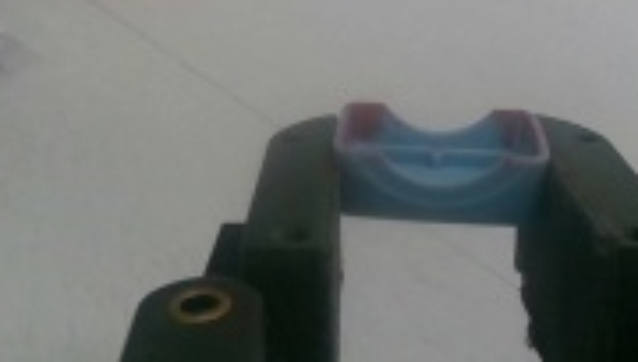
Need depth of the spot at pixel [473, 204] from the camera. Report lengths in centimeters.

8.2 centimeters

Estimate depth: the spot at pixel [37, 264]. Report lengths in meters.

0.176 meters

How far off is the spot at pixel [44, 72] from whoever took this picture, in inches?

8.5 inches

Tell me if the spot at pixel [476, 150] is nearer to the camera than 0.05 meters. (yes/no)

no

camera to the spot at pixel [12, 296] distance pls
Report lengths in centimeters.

17.0 centimeters

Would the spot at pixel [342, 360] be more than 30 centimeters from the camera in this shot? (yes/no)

no

